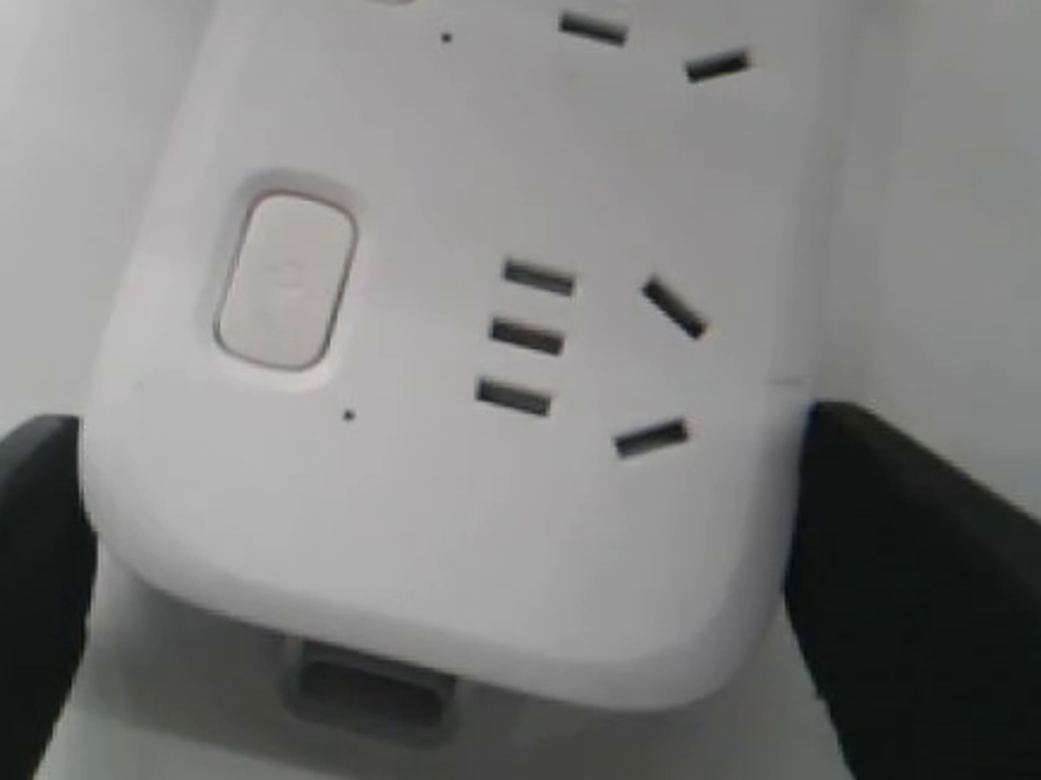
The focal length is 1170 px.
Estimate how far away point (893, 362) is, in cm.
14.9
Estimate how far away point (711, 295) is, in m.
0.11
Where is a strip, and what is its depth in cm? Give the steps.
Location: (460, 187)
Edge pixels: (178, 117), (826, 224)
Size in pixels = √((826 - 178)² + (224 - 117)²) = 657 px
True size ≈ 6.5 cm
Distance = focal length · true size / size in pixels = 1170 · 6.5 / 657 = 11.6 cm
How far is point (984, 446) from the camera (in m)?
0.15
